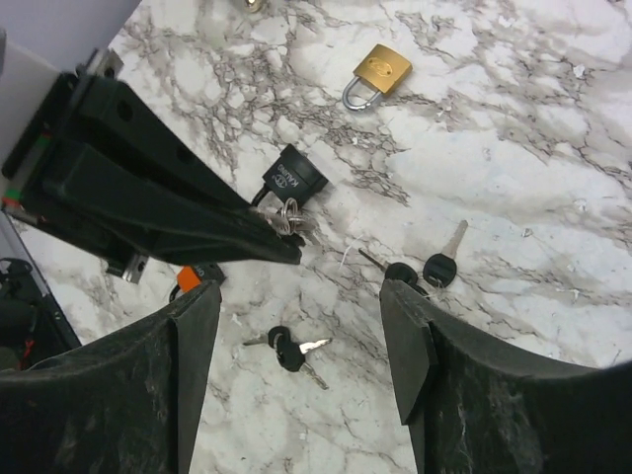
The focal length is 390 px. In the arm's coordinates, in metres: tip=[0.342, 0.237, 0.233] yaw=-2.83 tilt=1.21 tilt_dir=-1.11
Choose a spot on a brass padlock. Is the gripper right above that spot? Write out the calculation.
Brass padlock: at (385, 68)
Spot straight below the gripper: (399, 325)
Error right in the picture ≈ 0.009 m (as if seen from straight overhead; perspective puts the point's pixel left of the landing spot)
Error up in the picture ≈ 0.250 m
Picture right, in the arm's axes = (cos(yaw), sin(yaw)) = (cos(-2.83), sin(-2.83)) = (-0.952, -0.307)
Picture up, in the arm's axes = (-sin(yaw), cos(yaw)) = (0.307, -0.952)
Move = error right × picture right + error up × picture up = 0.009 × (-0.952, -0.307) + 0.250 × (0.307, -0.952) = (0.068, -0.241) m
Goal = tip + move = (0.342, 0.237) + (0.068, -0.241) = (0.410, -0.004) m
Distance to move = √(0.068² + (-0.241)²) = 0.250 m
Lined up (within 0.02 m)? 0.250 ≥ 0.02, so no
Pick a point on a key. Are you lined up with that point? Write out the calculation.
Key: at (439, 269)
Spot straight below the gripper: (399, 325)
Error right in the picture ≈ 0.039 m
Error up in the picture ≈ 0.045 m
Picture right, in the arm's axes = (cos(yaw), sin(yaw)) = (cos(-2.83), sin(-2.83)) = (-0.952, -0.307)
Picture up, in the arm's axes = (-sin(yaw), cos(yaw)) = (0.307, -0.952)
Move = error right × picture right + error up × picture up = 0.039 × (-0.952, -0.307) + 0.045 × (0.307, -0.952) = (-0.023, -0.055) m
Goal = tip + move = (0.342, 0.237) + (-0.023, -0.055) = (0.319, 0.182) m
Distance to move = √((-0.023)² + (-0.055)²) = 0.060 m
Lined up (within 0.02 m)? 0.060 ≥ 0.02, so no
